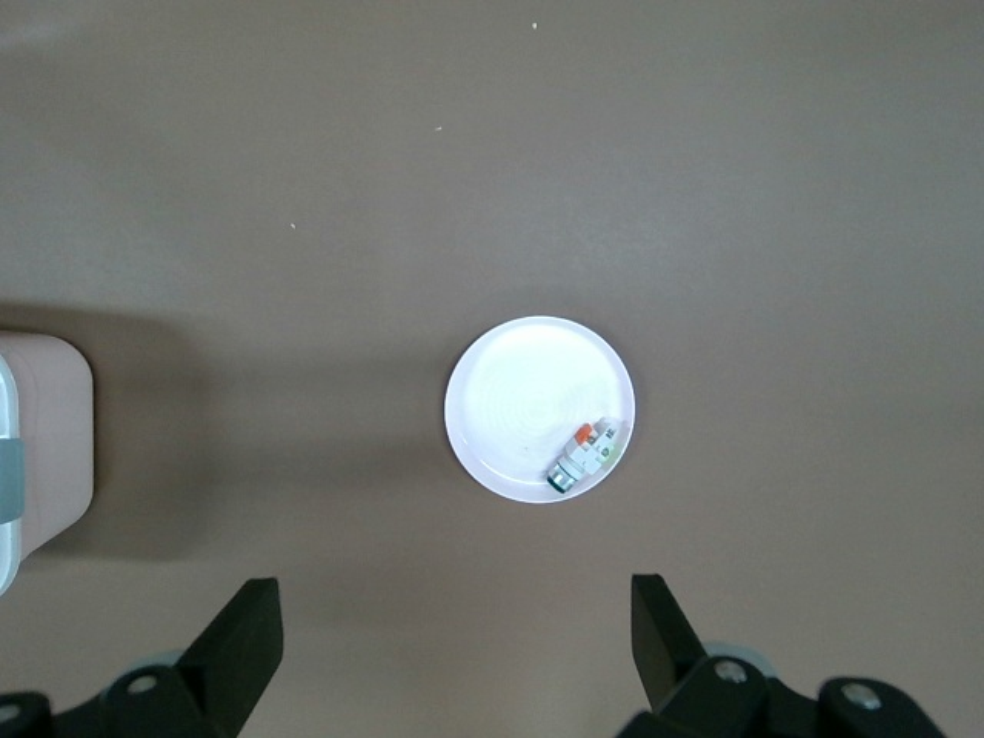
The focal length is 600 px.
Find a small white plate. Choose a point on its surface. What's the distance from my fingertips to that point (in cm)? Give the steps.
Where the fingertips would meet: pixel (456, 588), depth ≈ 16.4 cm
Small white plate: pixel (538, 377), depth ≈ 58.6 cm
Forward = object depth - fingertip depth = 58.6 - 16.4 = 42.2 cm
Right of the fingertips ≈ 5.3 cm
Down from the fingertips ≈ -5.4 cm
Straight-line distance = √(forward² + right² + down²) = √(42.2² + 5.3² + (-5.4)²) = 42.9 cm
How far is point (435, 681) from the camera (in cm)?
63.2
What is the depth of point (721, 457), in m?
0.600
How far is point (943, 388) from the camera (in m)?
0.591
